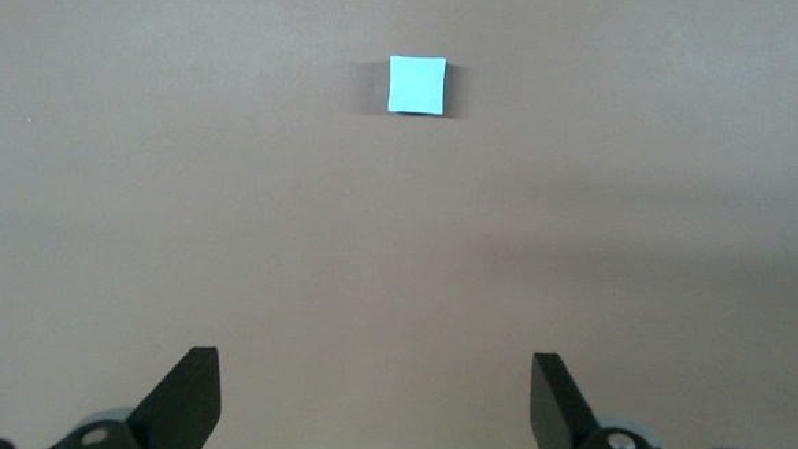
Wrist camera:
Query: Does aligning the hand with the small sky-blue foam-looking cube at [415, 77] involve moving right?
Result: Yep
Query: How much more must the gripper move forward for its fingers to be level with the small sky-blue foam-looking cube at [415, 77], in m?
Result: 0.423 meters
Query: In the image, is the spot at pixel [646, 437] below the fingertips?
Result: Yep
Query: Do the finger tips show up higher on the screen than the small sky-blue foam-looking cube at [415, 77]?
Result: Nope
